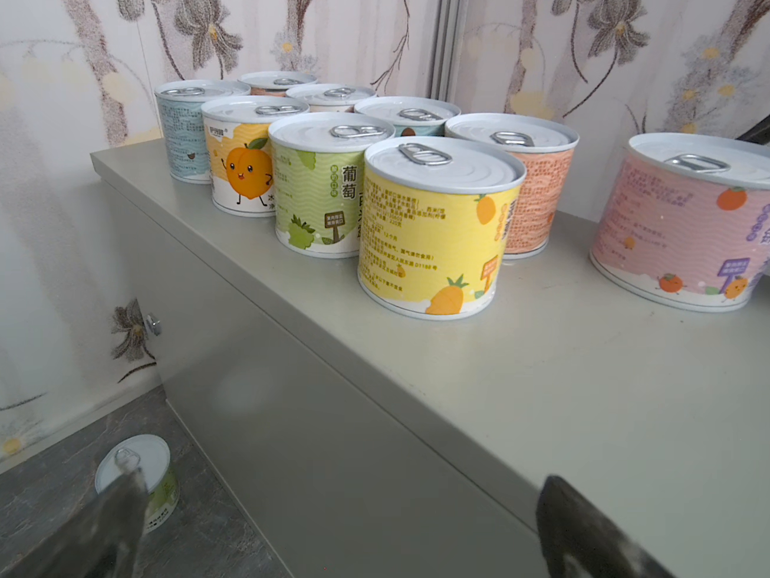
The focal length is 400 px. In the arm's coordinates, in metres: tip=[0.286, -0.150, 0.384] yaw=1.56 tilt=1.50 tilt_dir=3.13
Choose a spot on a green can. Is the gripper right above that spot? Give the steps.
Green can: at (319, 144)
Going straight down, the gripper lands at: (335, 551)
Gap right in the picture ≈ -0.007 m
Gap up in the picture ≈ 0.154 m
Picture right, in the arm's axes = (cos(yaw), sin(yaw)) = (cos(1.56), sin(1.56)) = (0.011, 1.000)
Picture up, in the arm's axes = (-sin(yaw), cos(yaw)) = (-1.000, 0.011)
Move = gap right × picture right + gap up × picture up = -0.007 × (0.011, 1.000) + 0.154 × (-1.000, 0.011) = (-0.154, -0.005) m
Goal = tip + move = (0.286, -0.150) + (-0.154, -0.005) = (0.132, -0.155) m
Length of the move = √((-0.154)² + (-0.005)²) = 0.154 m
Lined up (within 0.02 m)? 0.154 ≥ 0.02, so no
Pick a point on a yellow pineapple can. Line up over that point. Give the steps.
Yellow pineapple can: at (441, 186)
Going straight down, the gripper lands at: (335, 551)
Gap right in the picture ≈ 0.043 m
Gap up in the picture ≈ 0.093 m
Picture right, in the arm's axes = (cos(yaw), sin(yaw)) = (cos(1.56), sin(1.56)) = (0.011, 1.000)
Picture up, in the arm's axes = (-sin(yaw), cos(yaw)) = (-1.000, 0.011)
Move = gap right × picture right + gap up × picture up = 0.043 × (0.011, 1.000) + 0.093 × (-1.000, 0.011) = (-0.093, 0.044) m
Goal = tip + move = (0.286, -0.150) + (-0.093, 0.044) = (0.193, -0.106) m
Length of the move = √((-0.093)² + 0.044²) = 0.103 m
Lined up before moving (within 0.02 m)? 0.103 ≥ 0.02, so no
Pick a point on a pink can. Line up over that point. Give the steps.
Pink can: at (704, 209)
Going straight down, the gripper lands at: (335, 551)
Gap right in the picture ≈ 0.163 m
Gap up in the picture ≈ 0.103 m
Picture right, in the arm's axes = (cos(yaw), sin(yaw)) = (cos(1.56), sin(1.56)) = (0.011, 1.000)
Picture up, in the arm's axes = (-sin(yaw), cos(yaw)) = (-1.000, 0.011)
Move = gap right × picture right + gap up × picture up = 0.163 × (0.011, 1.000) + 0.103 × (-1.000, 0.011) = (-0.101, 0.164) m
Goal = tip + move = (0.286, -0.150) + (-0.101, 0.164) = (0.185, 0.014) m
Length of the move = √((-0.101)² + 0.164²) = 0.193 m
Lined up before moving (within 0.02 m)? 0.193 ≥ 0.02, so no
